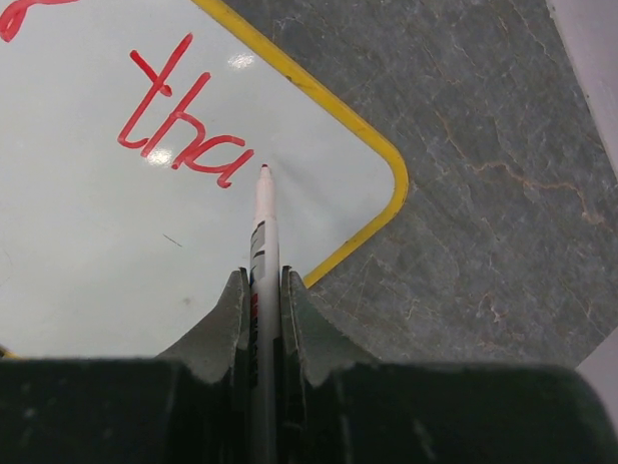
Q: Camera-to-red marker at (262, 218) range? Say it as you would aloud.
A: sixteen centimetres
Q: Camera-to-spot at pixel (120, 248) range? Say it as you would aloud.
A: twenty-two centimetres
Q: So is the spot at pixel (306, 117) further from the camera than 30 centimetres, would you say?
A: no
